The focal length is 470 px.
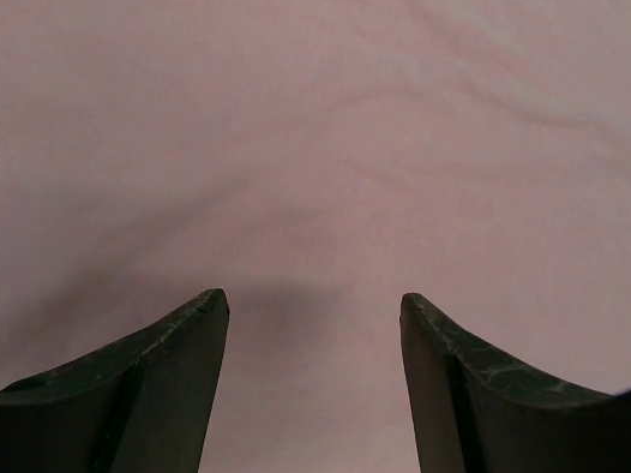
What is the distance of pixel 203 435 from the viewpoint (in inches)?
4.96

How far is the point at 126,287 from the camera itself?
0.600ft

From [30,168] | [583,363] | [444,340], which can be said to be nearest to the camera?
[444,340]

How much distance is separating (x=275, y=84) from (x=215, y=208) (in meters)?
0.06

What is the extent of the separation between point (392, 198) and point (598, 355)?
0.14 m

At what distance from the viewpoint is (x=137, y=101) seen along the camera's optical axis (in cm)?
18.5

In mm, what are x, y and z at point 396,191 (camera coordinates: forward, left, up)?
(212, -37, 20)

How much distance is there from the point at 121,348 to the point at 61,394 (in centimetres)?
2.8

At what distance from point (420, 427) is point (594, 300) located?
0.574ft

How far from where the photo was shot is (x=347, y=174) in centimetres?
20.6

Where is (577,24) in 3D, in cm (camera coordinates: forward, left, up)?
(23.9, -13.5, 10.9)

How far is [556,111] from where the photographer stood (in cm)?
23.5

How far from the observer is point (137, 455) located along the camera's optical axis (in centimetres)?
8.4

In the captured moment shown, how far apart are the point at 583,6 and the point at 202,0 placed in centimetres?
19.2

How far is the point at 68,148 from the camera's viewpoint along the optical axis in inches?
7.03

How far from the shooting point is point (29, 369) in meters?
0.17

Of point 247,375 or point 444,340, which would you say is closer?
point 444,340

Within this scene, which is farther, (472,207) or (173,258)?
(472,207)

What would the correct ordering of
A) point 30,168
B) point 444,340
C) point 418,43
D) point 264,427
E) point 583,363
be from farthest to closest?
point 583,363, point 418,43, point 264,427, point 30,168, point 444,340

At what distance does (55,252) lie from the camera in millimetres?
177

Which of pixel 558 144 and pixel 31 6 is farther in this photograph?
pixel 558 144

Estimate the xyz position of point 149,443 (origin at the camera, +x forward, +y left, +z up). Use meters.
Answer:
(0.090, 0.032, -0.040)

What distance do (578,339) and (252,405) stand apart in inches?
6.68
